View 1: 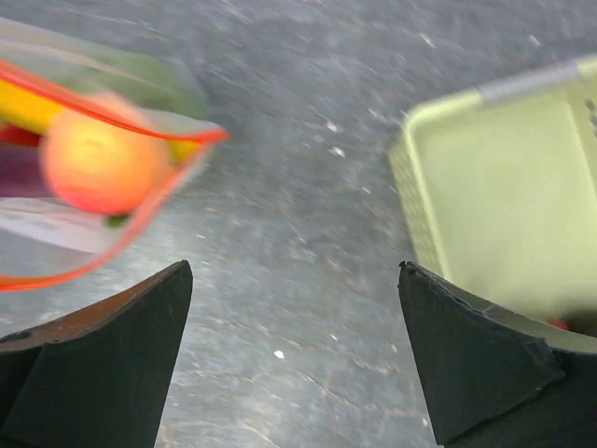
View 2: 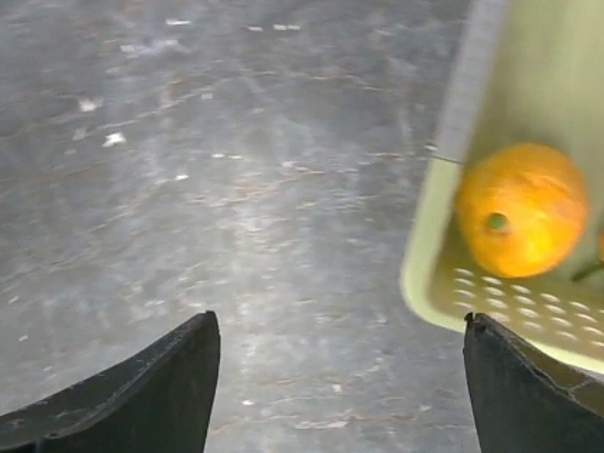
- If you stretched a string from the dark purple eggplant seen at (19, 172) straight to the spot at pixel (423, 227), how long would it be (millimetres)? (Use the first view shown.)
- About 284 mm.
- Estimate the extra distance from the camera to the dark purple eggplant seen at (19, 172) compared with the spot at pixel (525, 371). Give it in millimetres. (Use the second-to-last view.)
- It's 155 mm deeper.
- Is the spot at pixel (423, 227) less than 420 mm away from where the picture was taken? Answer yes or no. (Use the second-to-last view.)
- yes
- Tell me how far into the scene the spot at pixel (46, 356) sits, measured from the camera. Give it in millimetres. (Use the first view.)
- 63 mm or so.
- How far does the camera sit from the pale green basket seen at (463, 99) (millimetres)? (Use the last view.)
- Maybe 204 mm.
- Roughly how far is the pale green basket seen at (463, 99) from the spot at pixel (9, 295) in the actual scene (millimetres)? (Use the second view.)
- Best guess: 321 mm.
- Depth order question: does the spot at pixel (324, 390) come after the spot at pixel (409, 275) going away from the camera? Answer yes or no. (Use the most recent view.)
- yes
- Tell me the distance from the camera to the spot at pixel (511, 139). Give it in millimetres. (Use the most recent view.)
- About 280 mm from the camera.
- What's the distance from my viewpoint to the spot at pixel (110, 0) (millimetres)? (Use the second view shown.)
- The spot at pixel (110, 0) sits about 323 mm away.
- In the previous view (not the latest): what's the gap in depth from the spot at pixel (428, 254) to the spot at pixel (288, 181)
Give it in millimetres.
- 49 mm farther.
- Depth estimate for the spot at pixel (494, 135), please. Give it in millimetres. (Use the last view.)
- Approximately 281 mm.
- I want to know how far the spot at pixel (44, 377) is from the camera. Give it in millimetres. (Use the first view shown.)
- That's 63 mm.
